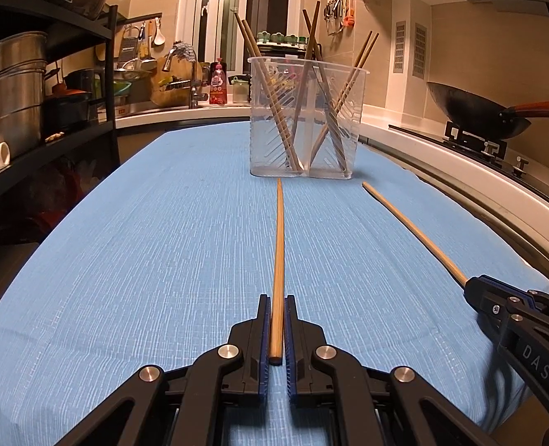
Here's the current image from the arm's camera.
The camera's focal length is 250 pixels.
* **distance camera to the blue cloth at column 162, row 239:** 7 in
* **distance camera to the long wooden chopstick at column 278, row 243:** 7 in
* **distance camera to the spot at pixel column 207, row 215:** 9 in
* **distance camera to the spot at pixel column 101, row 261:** 6 in
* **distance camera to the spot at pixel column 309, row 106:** 12 in
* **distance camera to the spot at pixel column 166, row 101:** 48 in
